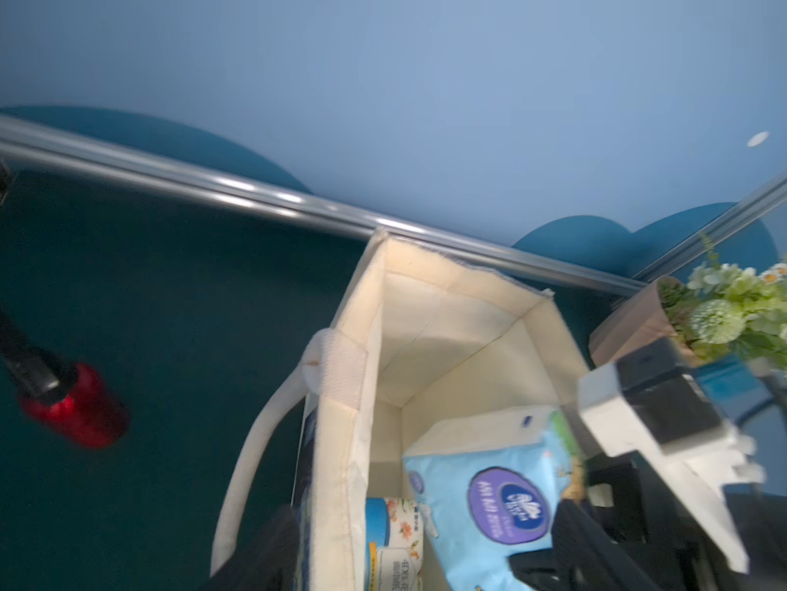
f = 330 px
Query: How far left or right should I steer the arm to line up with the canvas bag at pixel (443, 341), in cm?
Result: right by 1.6 cm
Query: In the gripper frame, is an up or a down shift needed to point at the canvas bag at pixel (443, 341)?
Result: down
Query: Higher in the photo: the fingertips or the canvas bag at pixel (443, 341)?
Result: the canvas bag at pixel (443, 341)
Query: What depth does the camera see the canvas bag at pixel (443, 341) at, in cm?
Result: around 32.3 cm
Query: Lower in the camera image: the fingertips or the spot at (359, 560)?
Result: the spot at (359, 560)
